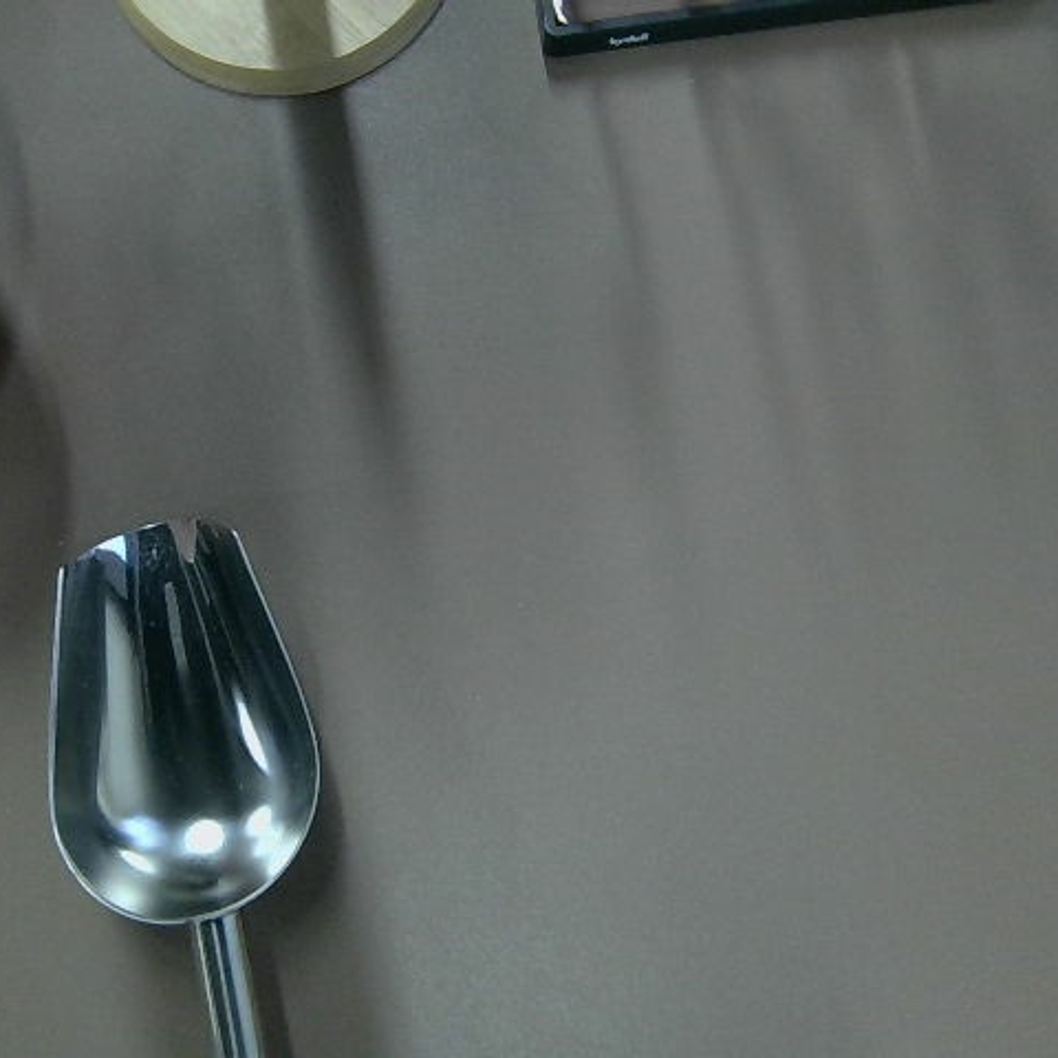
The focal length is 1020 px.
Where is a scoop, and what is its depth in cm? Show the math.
Location: (184, 739)
Edge pixels: (49, 789), (320, 789)
Apparent size = 320 - 49 = 271 px
Real size ≈ 9.8 cm
Depth = focal length × real size / apparent size = 1020 × 9.8 / 271 = 36.9 cm
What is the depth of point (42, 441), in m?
0.410
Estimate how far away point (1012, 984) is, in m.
0.387
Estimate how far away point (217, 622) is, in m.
0.385
